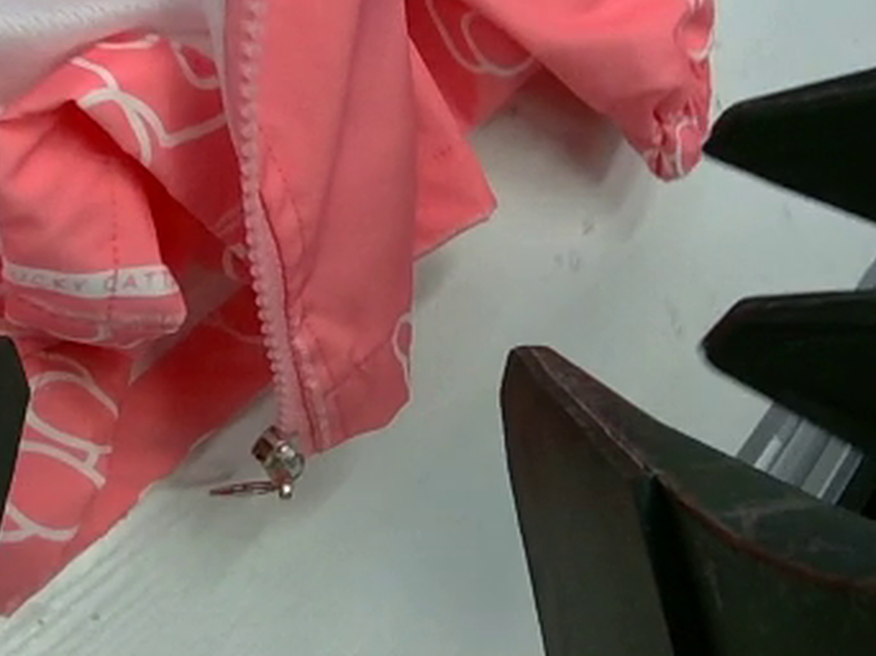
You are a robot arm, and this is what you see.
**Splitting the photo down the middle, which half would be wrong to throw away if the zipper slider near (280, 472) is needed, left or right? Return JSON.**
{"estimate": "left"}

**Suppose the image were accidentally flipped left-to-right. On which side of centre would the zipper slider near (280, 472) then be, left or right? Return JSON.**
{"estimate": "right"}

